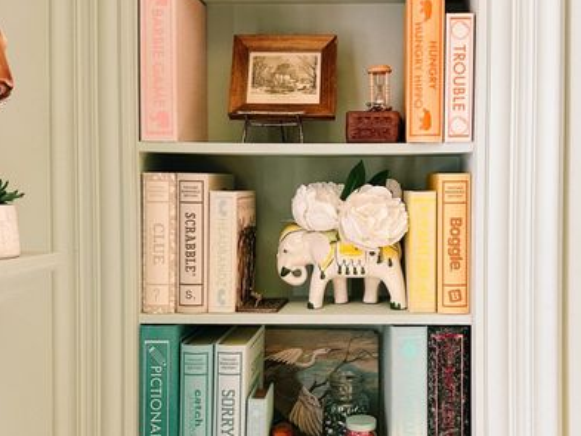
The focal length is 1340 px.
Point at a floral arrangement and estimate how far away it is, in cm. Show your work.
Pixel: (354, 209)
Edge pixels: (291, 201), (407, 215)
Apparent span = sqrt((407 - 291)**2 + (215 - 201)**2) = 117 px
True span ~ 21.7 cm
Depth = focal length * true span / apparent span = 1340 * 21.7 / 117 = 248.5 cm
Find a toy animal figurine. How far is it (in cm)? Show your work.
Pixel: (339, 266)
Edge pixels: (277, 251), (404, 283)
Apparent span = sqrt((404 - 277)**2 + (283 - 251)**2) = 131 px
True span ~ 25.0 cm
Depth = focal length * true span / apparent span = 1340 * 25.0 / 131 = 255.7 cm
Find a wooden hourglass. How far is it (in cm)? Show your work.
Pixel: (376, 113)
Edge pixels: (370, 142), (385, 65)
Apparent span = sqrt((385 - 370)**2 + (142 - 65)**2) = 78 px
True span ~ 14.7 cm
Depth = focal length * true span / apparent span = 1340 * 14.7 / 78 = 252.5 cm
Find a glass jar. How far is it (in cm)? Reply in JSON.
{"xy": [339, 413], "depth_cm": 267.2}
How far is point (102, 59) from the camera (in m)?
2.41
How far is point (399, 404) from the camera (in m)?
2.51
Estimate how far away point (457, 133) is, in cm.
246.1
